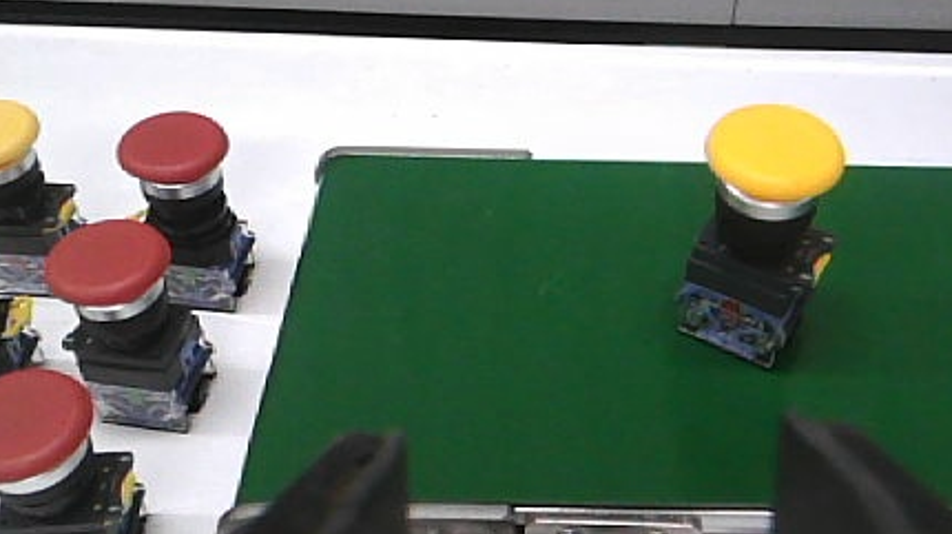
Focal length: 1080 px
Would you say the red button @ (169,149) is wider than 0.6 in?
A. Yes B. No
A. Yes
